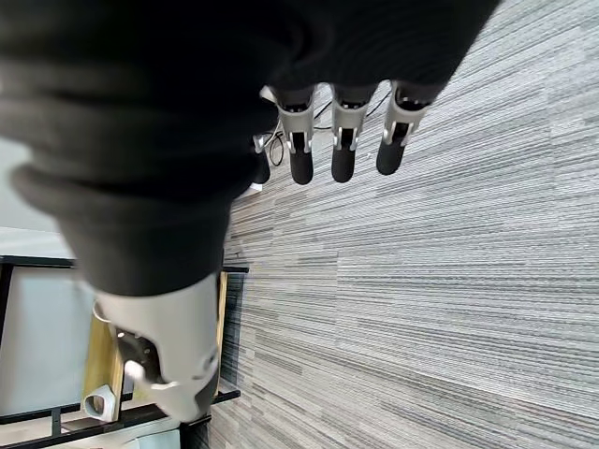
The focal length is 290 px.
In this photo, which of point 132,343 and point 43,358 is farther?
point 43,358

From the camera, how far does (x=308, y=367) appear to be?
896 mm

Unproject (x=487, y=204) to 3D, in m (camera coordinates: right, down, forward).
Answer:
(0.396, -0.070, 0.582)

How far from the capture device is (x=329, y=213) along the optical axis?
913mm

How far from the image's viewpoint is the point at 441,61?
0.069 meters

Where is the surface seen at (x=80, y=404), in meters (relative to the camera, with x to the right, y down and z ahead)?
(-0.762, 0.604, 1.055)

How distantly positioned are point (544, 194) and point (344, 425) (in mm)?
692

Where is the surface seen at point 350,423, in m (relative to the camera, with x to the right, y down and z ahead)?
(0.161, 0.476, 0.756)

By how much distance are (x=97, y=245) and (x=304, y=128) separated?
0.122 metres

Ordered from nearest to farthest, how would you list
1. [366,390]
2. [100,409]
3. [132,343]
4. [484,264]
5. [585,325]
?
[132,343] < [585,325] < [484,264] < [366,390] < [100,409]

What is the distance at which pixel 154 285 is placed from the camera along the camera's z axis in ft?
0.176

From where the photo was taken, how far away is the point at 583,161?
0.475 metres

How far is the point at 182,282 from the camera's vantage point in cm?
5.6

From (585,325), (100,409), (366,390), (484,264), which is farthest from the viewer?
(100,409)

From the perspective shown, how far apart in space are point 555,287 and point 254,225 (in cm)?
96.7

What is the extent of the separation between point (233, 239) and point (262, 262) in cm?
27.2

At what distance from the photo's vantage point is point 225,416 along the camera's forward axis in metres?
1.204

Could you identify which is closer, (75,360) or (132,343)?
(132,343)

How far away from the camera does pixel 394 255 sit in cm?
72.8

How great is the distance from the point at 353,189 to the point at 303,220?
217 millimetres

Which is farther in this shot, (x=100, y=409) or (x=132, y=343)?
(x=100, y=409)

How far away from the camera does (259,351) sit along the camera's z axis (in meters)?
1.090

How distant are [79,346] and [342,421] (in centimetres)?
97.5
